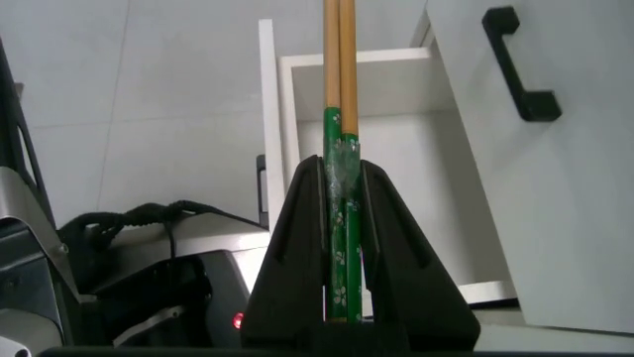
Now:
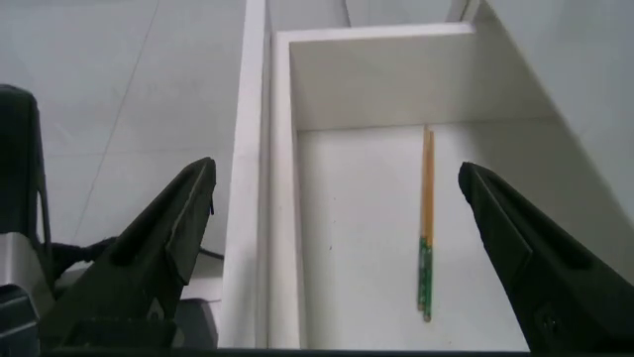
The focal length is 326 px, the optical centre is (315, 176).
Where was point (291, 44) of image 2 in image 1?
[293, 68]
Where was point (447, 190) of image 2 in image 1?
[409, 169]
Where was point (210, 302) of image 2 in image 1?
[233, 252]
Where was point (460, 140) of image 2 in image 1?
[421, 127]
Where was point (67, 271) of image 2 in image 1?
[120, 233]
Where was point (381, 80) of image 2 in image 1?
[361, 89]
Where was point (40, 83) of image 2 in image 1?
[31, 49]
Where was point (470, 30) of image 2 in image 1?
[427, 55]
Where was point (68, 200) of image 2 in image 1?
[88, 167]
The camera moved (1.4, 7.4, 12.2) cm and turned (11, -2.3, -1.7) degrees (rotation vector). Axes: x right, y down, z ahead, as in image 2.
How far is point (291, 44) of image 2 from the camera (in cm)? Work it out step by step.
In image 1: (293, 68)
Lens distortion: small
Without the rotation = (293, 68) rotated by (-11, 2.3, 1.7) degrees = (309, 134)
Parallax in y = 134 - 44 = 90 px
Pixels from centre = 134 - 176 = -42 px
Depth = (focal length * move down - pixels from centre * move ahead) / parallax = (326 * 7.4 - (-42) * 12.2) / 90 = (2412.4 - (-512.4)) / 90 = 2924.8 / 90 = 32.5 cm
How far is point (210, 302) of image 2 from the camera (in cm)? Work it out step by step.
In image 1: (233, 252)
Lens distortion: small
Without the rotation = (233, 252) rotated by (-11, 2.3, 1.7) degrees = (239, 318)
Parallax in x = 239 - 210 = 29 px
Pixels from centre = 239 - 315 = -76 px
Depth = (focal length * move right - pixels from centre * move ahead) / parallax = (326 * 1.4 - (-76) * 12.2) / 29 = (456.4 - (-927.2)) / 29 = 1383.6 / 29 = 47.7 cm
